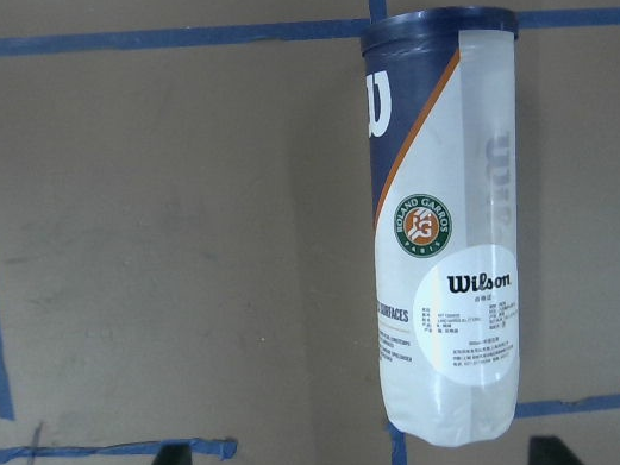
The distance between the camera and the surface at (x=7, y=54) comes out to 12.0 inches.
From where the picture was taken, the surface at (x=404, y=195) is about 10.4 inches away.
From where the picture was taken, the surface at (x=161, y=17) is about 12.1 inches away.
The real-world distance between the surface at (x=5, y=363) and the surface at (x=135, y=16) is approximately 8.4 inches.
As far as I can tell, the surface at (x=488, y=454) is 13.7 inches from the camera.
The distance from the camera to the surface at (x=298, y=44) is 12.3 inches.
